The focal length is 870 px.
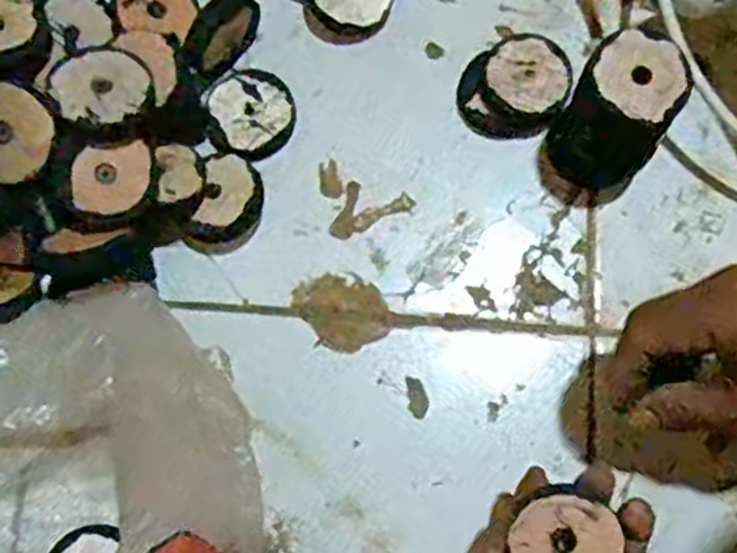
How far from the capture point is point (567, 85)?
48.3 cm

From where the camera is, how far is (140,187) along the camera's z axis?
0.44 metres

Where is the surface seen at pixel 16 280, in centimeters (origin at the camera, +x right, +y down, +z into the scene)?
(-18.7, 0.2, 46.2)

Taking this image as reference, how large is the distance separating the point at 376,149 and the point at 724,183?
0.20 metres

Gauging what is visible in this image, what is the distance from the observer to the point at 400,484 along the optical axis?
46.3 centimetres

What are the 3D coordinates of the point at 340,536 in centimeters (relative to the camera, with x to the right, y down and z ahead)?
(-1.5, 13.7, 45.5)

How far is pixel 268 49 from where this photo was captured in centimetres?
50.9

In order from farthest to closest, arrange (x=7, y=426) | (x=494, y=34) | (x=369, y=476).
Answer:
1. (x=494, y=34)
2. (x=369, y=476)
3. (x=7, y=426)

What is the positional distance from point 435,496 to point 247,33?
0.899 feet

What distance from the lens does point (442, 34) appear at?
51.8cm

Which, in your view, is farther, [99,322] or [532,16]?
[532,16]

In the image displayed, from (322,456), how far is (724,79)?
0.976 ft

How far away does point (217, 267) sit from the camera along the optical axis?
0.48 m

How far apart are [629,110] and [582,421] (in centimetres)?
16.7

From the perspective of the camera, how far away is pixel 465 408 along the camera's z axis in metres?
0.47

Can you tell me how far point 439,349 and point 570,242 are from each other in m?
0.10

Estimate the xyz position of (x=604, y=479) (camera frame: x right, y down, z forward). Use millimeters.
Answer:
(126, 108, 461)

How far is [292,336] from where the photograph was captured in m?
0.48

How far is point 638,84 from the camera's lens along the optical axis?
419mm

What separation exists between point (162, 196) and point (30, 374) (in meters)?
0.11

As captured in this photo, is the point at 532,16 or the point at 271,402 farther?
the point at 532,16

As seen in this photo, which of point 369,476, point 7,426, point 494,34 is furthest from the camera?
point 494,34
